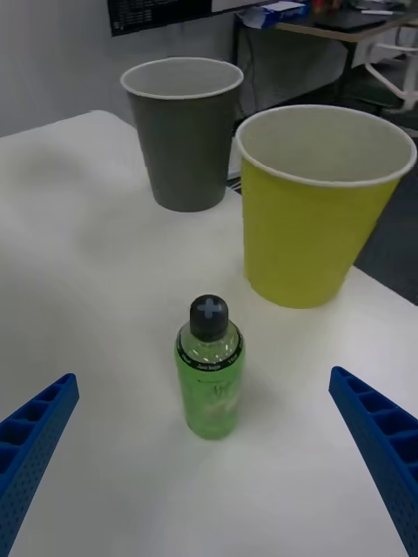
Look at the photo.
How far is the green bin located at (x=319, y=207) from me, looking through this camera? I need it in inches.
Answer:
14.3
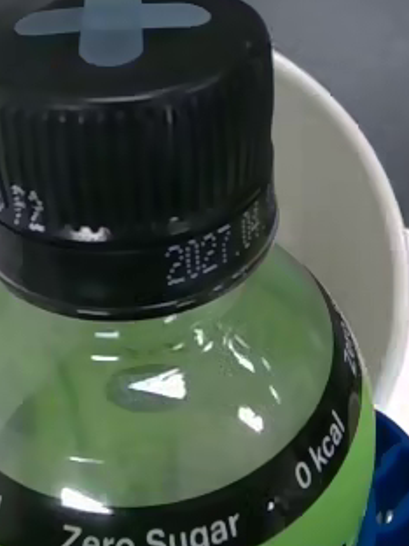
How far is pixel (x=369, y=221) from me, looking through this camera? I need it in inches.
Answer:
10.5
